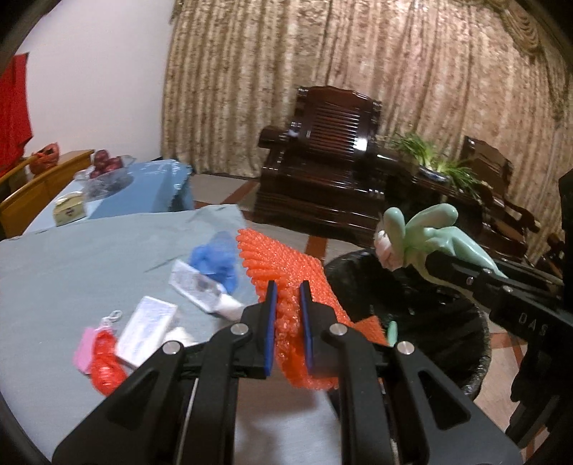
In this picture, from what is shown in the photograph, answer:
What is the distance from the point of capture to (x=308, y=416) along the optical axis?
17.6cm

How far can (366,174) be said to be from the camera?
1.34m

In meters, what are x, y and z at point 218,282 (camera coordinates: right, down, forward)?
(-0.102, 0.068, 0.304)

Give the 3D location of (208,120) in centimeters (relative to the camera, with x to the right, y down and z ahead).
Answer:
(-82.0, -117.7, 194.3)

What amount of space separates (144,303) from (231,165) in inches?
84.37

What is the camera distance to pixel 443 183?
125.6cm

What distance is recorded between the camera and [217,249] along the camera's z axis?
0.966ft

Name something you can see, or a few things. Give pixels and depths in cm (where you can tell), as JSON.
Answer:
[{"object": "white box", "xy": [147, 329], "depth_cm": 21.2}, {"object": "white packet", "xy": [195, 286], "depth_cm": 30.6}, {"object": "pink tag", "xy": [85, 352]}, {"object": "grey-clothed table", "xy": [72, 268]}, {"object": "black-bagged trash bin", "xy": [430, 322], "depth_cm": 35.4}, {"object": "blue glove", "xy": [215, 261], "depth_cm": 28.7}]

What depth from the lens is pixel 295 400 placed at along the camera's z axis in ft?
0.63

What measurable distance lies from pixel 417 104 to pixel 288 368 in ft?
6.99

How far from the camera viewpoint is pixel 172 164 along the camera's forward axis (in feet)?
2.96

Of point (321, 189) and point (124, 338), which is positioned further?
point (321, 189)

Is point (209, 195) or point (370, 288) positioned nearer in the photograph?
point (370, 288)

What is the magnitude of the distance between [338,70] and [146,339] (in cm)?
206.9

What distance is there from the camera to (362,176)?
1433mm

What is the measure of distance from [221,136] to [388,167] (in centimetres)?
167.5

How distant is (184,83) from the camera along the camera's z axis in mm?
1749

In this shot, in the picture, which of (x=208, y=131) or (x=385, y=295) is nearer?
(x=385, y=295)
